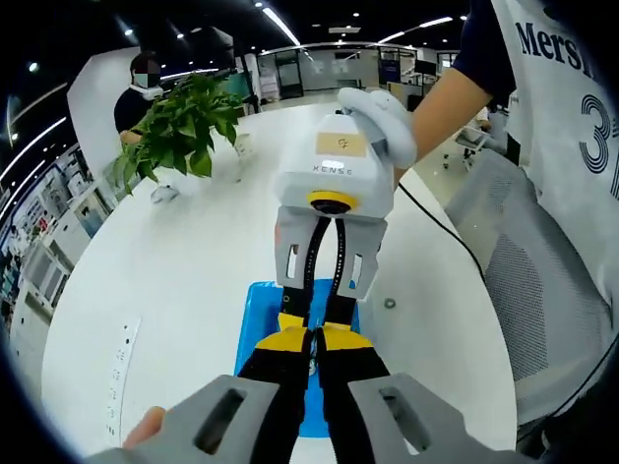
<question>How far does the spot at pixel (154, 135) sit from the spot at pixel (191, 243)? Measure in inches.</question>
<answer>roughly 11.1 inches</answer>
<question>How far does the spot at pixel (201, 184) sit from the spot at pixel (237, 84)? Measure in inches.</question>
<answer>roughly 50.6 inches</answer>
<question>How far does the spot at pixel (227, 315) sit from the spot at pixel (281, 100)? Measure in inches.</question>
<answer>roughly 261.0 inches</answer>
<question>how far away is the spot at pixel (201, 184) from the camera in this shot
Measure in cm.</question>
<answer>roughly 59.2 centimetres</answer>
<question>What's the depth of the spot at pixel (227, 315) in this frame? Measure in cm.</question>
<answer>roughly 26.4 centimetres</answer>
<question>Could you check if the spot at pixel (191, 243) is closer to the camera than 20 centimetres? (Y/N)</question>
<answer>N</answer>
